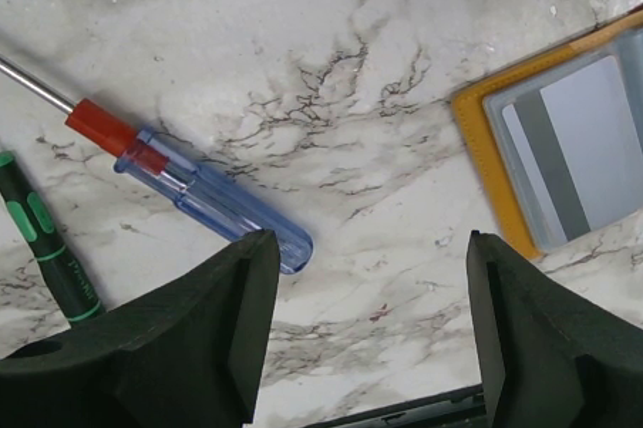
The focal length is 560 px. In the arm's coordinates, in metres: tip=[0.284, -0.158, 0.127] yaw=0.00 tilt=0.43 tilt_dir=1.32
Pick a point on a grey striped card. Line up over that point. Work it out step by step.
Grey striped card: at (578, 154)
Spot straight below the gripper: (352, 106)
Gap right in the picture ≈ 0.104 m
Gap up in the picture ≈ -0.023 m
Picture right, in the arm's axes = (cos(yaw), sin(yaw)) = (cos(0.00), sin(0.00)) = (1.000, 0.000)
Picture up, in the arm's axes = (-sin(yaw), cos(yaw)) = (0.000, 1.000)
Move = gap right × picture right + gap up × picture up = 0.104 × (1.000, 0.000) + (-0.023) × (0.000, 1.000) = (0.104, -0.023) m
New position = tip + move = (0.284, -0.158) + (0.104, -0.023) = (0.388, -0.181) m
Distance to move = √(0.104² + (-0.023)²) = 0.107 m
Lined up before the move (within 0.02 m)? 0.107 ≥ 0.02, so no
